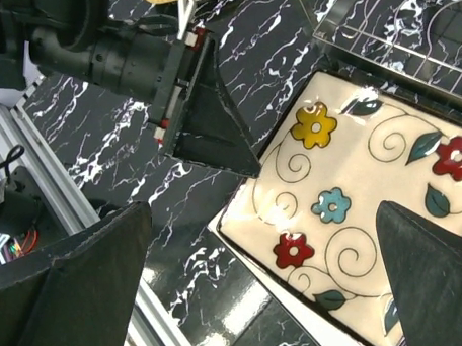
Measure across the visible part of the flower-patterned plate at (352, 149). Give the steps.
True size: about 20.5 cm
Edge pixels: (302, 296), (417, 109)
Size in the image = sqrt((417 - 302)^2 + (296 - 109)^2) = 220 px
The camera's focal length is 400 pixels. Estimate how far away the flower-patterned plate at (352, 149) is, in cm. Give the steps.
Depth = focal length * true size / size in the image = 400 * 20.5 / 220 = 37.3 cm
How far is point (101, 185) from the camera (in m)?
0.570
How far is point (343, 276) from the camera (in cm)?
36.0
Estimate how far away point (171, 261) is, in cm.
48.1
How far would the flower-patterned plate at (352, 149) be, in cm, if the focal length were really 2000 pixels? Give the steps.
Depth = focal length * true size / size in the image = 2000 * 20.5 / 220 = 186.4 cm
